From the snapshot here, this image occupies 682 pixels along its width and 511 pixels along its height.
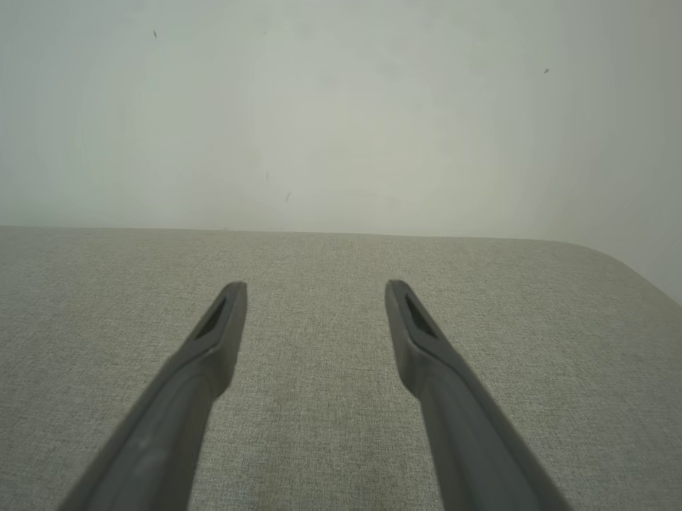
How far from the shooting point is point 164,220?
591 millimetres

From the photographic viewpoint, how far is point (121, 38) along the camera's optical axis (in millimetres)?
465

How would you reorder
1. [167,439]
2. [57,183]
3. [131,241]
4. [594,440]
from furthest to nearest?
[57,183], [131,241], [594,440], [167,439]

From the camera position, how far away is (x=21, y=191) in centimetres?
57.4

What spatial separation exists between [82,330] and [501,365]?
0.304m

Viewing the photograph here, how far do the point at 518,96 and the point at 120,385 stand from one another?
558mm

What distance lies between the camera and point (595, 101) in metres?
0.483

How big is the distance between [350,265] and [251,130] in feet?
0.971

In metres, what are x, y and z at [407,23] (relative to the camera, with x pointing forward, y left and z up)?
(0.453, -0.086, 0.303)

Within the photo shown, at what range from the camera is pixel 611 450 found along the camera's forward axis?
19.4cm

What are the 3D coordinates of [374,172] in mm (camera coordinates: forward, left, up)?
(543, -50, 129)

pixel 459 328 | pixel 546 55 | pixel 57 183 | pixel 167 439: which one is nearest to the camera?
pixel 167 439

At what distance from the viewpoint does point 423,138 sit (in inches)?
20.34

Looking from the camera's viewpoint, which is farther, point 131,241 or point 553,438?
point 131,241

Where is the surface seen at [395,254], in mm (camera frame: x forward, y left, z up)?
(386, -59, 1)

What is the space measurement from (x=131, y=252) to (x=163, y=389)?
35.0 cm

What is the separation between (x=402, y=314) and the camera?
0.301 feet

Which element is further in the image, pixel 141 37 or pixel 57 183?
pixel 57 183

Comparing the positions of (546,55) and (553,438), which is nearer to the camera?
(553,438)

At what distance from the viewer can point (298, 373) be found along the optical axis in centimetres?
22.9

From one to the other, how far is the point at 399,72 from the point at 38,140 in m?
0.579

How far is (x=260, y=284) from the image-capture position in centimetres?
31.2

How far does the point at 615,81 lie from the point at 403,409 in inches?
21.02
